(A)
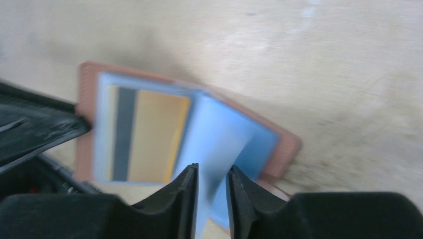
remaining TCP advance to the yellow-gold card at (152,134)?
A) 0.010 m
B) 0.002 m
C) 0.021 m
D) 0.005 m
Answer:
C) 0.021 m
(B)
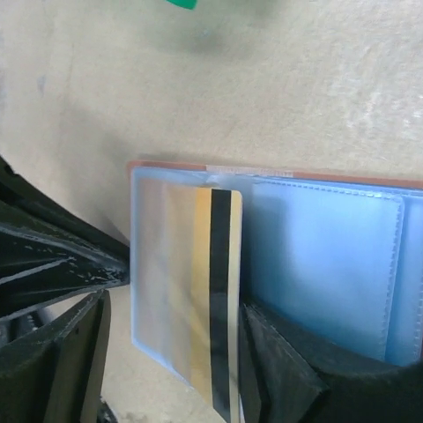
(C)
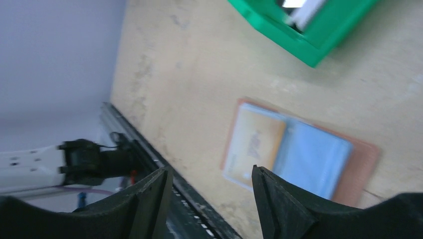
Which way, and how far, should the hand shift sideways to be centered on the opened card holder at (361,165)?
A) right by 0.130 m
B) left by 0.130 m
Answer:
A) right by 0.130 m
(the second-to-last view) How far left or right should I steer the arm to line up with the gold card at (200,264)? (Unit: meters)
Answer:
Right by 0.012 m
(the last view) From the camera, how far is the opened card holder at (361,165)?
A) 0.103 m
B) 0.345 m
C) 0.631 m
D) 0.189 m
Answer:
D) 0.189 m
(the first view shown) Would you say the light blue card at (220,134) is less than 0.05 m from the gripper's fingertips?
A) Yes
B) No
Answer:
A) Yes
